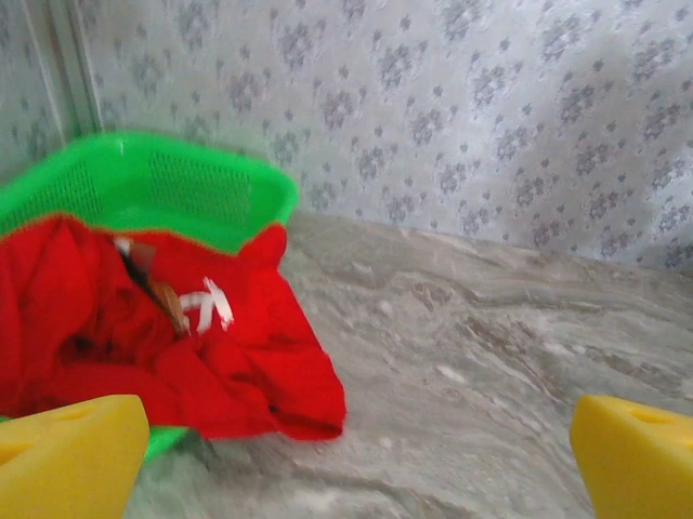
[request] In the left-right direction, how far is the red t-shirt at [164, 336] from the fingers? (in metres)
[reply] Left 0.165 metres
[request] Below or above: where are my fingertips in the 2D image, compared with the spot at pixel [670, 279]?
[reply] Below
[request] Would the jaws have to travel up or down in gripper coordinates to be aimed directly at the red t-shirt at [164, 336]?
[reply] Down
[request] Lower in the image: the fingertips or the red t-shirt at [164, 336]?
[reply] The fingertips
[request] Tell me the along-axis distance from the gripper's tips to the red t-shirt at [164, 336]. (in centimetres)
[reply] ~22.8 centimetres
